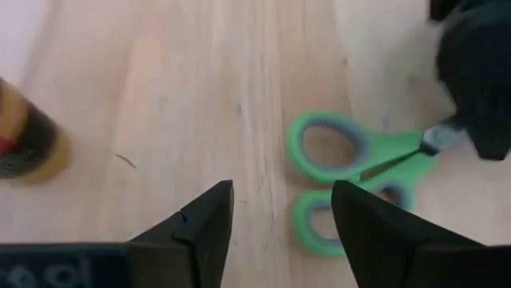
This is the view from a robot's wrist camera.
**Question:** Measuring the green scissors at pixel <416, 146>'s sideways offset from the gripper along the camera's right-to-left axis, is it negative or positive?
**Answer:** negative

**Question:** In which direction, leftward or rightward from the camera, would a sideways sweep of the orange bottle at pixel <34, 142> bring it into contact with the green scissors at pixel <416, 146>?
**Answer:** rightward

